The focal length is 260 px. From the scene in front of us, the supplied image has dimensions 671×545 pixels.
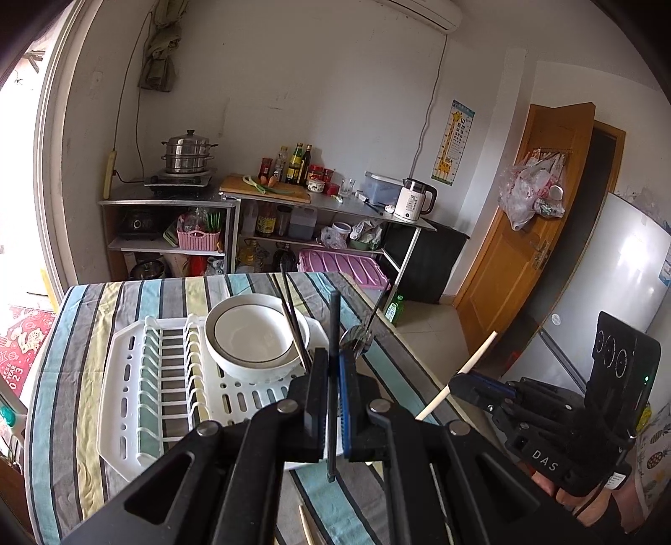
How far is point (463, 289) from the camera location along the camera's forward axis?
2.074 m

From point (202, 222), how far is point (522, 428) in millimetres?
1307

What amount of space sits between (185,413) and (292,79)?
64.53 inches

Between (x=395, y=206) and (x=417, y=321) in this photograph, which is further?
(x=417, y=321)

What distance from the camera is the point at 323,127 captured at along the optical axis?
1.351 meters

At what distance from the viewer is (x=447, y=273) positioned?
2.012 m

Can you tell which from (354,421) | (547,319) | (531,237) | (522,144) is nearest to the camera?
(354,421)

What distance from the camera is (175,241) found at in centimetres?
110.6

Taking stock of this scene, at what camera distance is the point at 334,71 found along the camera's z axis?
1.148 metres

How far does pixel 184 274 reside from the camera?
1396mm

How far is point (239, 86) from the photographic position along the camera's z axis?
3.546 feet

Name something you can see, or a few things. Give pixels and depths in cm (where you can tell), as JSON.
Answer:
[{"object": "white drying rack", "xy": [126, 403], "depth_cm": 24.7}, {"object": "tabletop", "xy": [59, 377]}, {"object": "black chopstick", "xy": [334, 319]}]

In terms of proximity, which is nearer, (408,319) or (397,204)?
(397,204)

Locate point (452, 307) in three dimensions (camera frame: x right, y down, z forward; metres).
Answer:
(1.112, 0.173, 2.185)

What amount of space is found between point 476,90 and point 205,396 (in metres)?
2.351

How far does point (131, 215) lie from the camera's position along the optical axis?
100.0 cm

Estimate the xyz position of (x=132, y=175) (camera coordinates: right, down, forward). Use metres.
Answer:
(-1.156, -0.652, 1.054)

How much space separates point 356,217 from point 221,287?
134.1cm
